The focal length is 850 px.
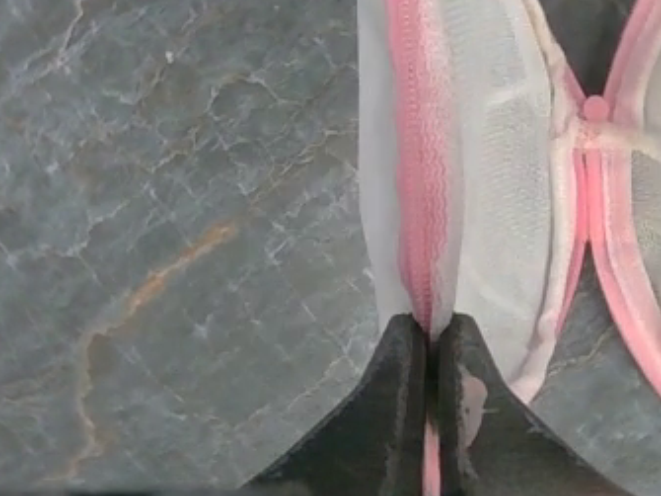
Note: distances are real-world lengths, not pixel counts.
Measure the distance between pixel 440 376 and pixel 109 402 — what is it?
249 millimetres

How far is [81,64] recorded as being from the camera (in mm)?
322

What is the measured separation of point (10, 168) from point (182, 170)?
0.222ft

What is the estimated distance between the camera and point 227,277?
32.0cm

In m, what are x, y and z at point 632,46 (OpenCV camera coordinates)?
(0.093, -0.062, 0.253)

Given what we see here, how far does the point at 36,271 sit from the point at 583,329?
0.205 metres

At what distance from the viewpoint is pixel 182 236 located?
0.323 m

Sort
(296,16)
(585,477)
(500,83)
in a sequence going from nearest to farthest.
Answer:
1. (585,477)
2. (500,83)
3. (296,16)

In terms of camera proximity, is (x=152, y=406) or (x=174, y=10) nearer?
(x=174, y=10)

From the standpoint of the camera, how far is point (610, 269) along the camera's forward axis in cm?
26.6

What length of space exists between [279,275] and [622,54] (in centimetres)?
14.2

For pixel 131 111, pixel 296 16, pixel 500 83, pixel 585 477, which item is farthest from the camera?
pixel 131 111

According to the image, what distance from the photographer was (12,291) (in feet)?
1.127

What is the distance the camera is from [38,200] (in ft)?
1.099

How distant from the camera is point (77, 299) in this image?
13.27 inches

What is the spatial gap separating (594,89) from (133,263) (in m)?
0.179

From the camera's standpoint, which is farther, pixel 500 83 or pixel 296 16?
pixel 296 16

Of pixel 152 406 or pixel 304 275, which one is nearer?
pixel 304 275

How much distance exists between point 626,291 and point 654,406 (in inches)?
2.03

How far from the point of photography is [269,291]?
1.040 feet

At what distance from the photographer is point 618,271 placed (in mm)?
261

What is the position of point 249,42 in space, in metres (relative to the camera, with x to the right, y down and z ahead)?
(-0.027, -0.072, 0.305)

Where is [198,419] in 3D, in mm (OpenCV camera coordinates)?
(-48, 64, 332)
